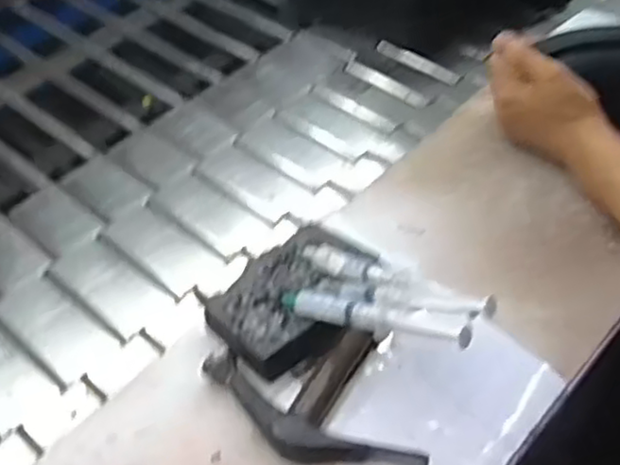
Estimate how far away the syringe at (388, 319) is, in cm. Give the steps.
Endpoints: (281, 301), (472, 334)
Physical size ≈ 13.2 cm
Apparent size = √((472 - 281)² + (334 - 301)²) = 194 px
Focal length ≈ 710 px
Distance = focal length × physical size / apparent size = 710 × 13.2 / 194 = 48.3 cm
